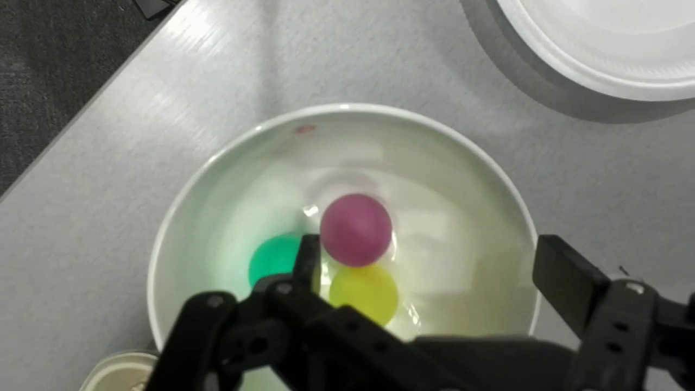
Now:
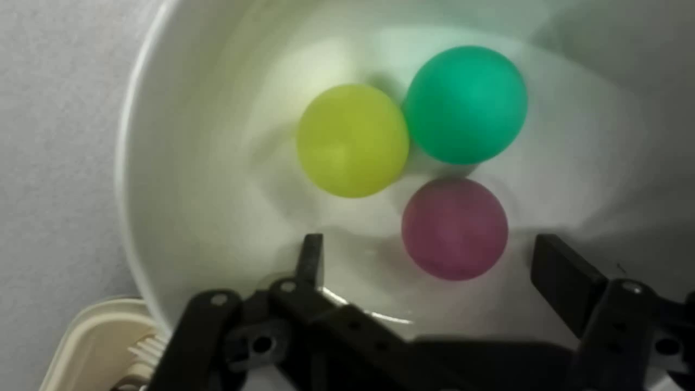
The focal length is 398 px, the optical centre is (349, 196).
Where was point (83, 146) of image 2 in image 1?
[105, 240]
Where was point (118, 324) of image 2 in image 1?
[126, 371]
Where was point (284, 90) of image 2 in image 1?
[249, 211]
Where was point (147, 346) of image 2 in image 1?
out of view
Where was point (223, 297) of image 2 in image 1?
on the gripper
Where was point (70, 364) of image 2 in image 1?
out of view
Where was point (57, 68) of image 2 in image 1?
[93, 188]
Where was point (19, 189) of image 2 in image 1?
[52, 270]
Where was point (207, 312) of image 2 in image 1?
on the gripper
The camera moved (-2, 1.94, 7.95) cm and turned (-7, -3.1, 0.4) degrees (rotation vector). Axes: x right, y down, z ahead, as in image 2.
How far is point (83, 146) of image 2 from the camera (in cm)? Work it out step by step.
In image 1: (105, 240)
Lens distortion: small
Without the rotation = (105, 240) rotated by (7, 3.1, -0.4) degrees = (135, 192)
Disparity in x = 135 - 83 = 52 px
Pixels from centre = 135 - 349 = -214 px
Depth = (focal length * move right - pixels from centre * move ahead) / disparity = (398 * (-2) - (-214) * 7.95) / 52 = (-796 - (-1701.3)) / 52 = 905.3 / 52 = 17.4 cm
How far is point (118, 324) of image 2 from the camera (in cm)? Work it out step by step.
In image 1: (126, 371)
Lens distortion: small
Without the rotation = (126, 371) rotated by (7, 3.1, -0.4) degrees = (163, 313)
Disparity in x = 163 - 118 = 45 px
Pixels from centre = 163 - 349 = -186 px
Depth = (focal length * move right - pixels from centre * move ahead) / disparity = (398 * (-2) - (-186) * 7.95) / 45 = (-796 - (-1478.7)) / 45 = 682.7 / 45 = 15.2 cm
